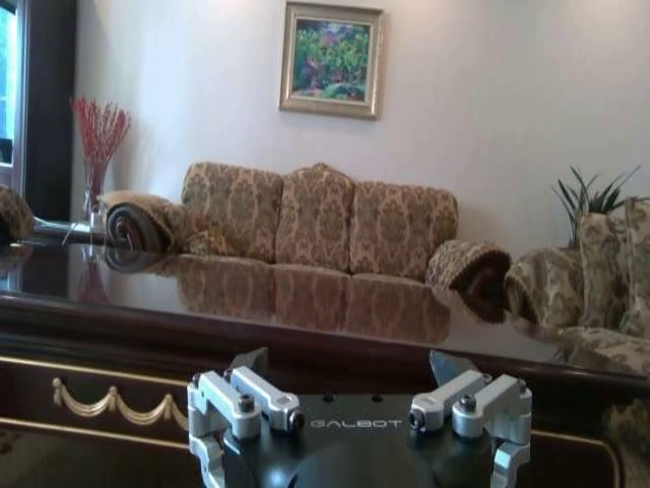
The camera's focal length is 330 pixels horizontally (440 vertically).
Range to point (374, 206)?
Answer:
237.6 cm.
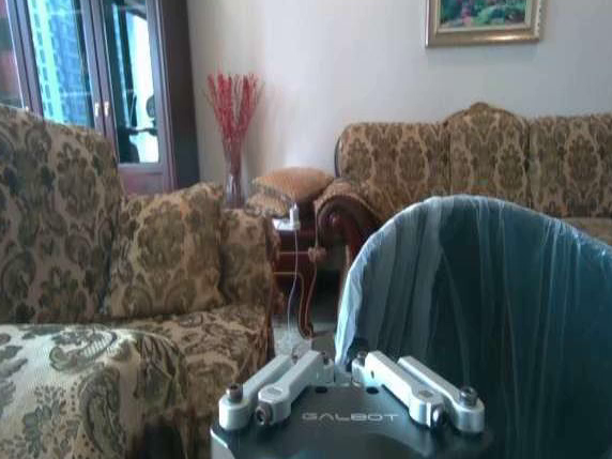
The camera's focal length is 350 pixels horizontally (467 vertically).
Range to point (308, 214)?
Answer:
212.9 cm.
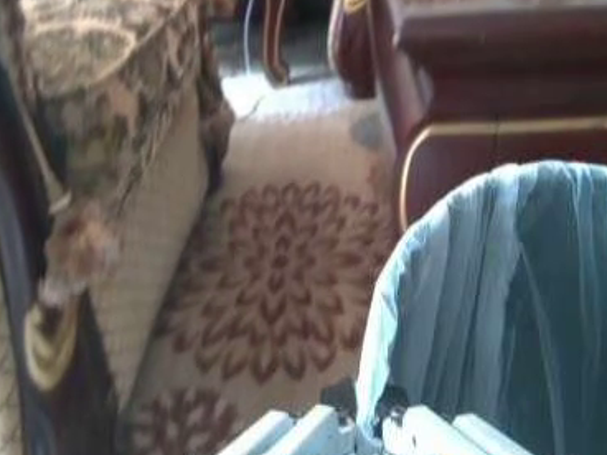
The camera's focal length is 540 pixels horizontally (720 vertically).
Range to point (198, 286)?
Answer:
117.8 cm.
